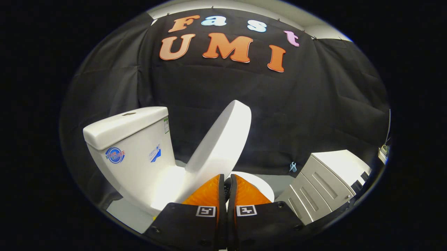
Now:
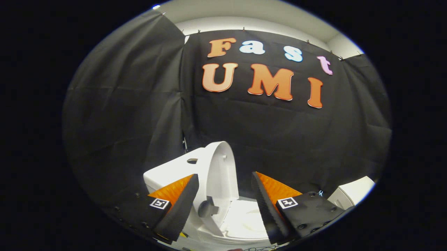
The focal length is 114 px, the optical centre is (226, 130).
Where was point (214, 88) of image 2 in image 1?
[170, 57]
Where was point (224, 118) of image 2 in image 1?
[178, 84]
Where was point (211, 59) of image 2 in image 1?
[171, 33]
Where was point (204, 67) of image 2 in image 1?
[163, 40]
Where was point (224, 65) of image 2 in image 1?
[182, 36]
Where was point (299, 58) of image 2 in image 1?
[263, 29]
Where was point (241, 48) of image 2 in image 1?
[202, 22]
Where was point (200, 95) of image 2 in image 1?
[157, 65]
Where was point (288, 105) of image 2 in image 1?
[245, 67]
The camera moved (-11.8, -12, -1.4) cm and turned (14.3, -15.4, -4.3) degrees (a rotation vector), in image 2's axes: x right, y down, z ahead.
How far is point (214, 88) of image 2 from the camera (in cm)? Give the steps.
Match in image 1: (170, 57)
Lens distortion: too large to triangulate
Depth by eye ~ 105.4 cm
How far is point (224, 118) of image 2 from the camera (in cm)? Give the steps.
Match in image 1: (178, 84)
Lens distortion: too large to triangulate
Depth by eye ~ 105.3 cm
